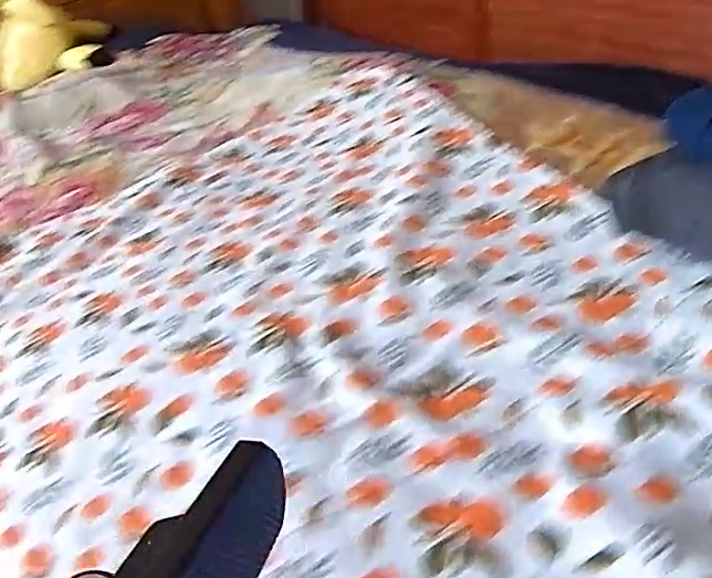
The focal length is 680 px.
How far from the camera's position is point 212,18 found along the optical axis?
5.920 ft

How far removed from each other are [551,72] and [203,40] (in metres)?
1.032

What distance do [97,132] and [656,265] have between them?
1005mm

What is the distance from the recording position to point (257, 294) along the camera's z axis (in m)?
0.561

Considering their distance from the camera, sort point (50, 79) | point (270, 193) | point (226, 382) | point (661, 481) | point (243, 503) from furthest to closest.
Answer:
point (50, 79) > point (270, 193) > point (226, 382) > point (661, 481) > point (243, 503)

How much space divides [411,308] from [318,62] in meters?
0.607

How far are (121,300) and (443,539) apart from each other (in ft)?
1.307

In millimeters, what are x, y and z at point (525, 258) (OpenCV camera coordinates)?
(132, -24, 520)

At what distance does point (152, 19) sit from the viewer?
5.623 feet

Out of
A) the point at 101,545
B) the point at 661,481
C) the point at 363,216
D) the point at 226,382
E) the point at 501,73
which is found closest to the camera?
the point at 661,481

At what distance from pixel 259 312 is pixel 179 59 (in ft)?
3.631

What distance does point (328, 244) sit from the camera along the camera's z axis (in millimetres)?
601

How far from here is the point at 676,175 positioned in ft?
1.412

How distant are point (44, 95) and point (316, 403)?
3.946ft

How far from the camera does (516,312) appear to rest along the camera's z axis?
0.468 meters

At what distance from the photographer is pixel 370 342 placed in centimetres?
47.3

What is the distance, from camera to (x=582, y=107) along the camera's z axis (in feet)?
2.264

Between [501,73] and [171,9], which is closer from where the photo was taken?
[501,73]

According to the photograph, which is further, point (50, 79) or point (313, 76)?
point (50, 79)

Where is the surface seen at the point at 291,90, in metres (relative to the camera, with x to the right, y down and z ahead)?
(-0.101, -0.284, 0.959)

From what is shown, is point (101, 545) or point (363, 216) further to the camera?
point (363, 216)

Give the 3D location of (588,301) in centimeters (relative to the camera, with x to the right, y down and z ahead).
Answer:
(16.3, 0.9, 46.0)

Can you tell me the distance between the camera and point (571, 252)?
0.512 meters
